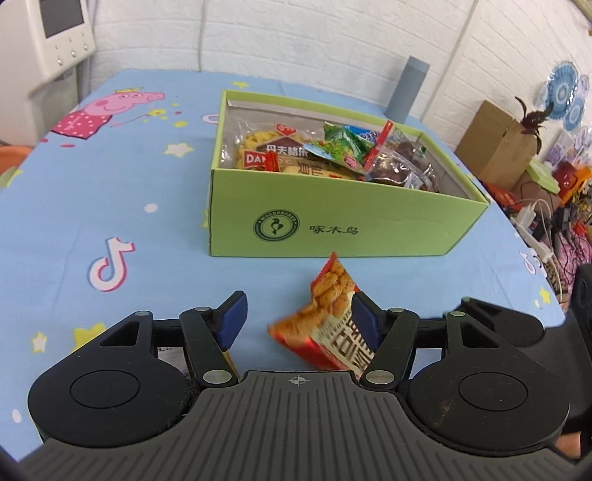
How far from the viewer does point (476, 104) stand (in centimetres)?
72.8

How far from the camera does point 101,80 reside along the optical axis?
489mm

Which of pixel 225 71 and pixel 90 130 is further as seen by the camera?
pixel 225 71

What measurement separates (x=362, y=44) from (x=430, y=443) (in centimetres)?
75.4

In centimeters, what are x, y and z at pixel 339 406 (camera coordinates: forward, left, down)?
(5.1, -0.8, 3.8)

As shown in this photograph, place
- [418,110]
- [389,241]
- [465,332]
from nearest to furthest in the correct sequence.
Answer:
[465,332], [389,241], [418,110]

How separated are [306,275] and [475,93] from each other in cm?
88.2

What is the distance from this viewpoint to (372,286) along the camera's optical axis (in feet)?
0.83

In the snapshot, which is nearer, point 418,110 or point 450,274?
point 450,274

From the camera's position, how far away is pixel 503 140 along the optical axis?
66.8 centimetres

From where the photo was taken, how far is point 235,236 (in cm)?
21.3

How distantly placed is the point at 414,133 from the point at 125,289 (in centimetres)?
39.4

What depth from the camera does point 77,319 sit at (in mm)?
148

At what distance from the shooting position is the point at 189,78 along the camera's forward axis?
508 millimetres

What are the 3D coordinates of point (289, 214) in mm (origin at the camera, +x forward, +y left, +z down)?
(208, 10, -13)

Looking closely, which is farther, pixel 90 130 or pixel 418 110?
pixel 418 110

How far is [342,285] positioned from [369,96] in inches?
26.46

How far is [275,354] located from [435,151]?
1.037ft

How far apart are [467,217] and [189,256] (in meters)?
0.28

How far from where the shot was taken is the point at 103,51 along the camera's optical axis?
43.3 cm

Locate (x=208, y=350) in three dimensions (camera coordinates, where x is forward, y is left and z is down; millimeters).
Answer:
(71, 27, 34)

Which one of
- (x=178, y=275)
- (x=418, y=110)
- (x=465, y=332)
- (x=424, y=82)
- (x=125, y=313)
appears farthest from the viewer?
(x=418, y=110)

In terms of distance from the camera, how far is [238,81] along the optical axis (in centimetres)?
55.6
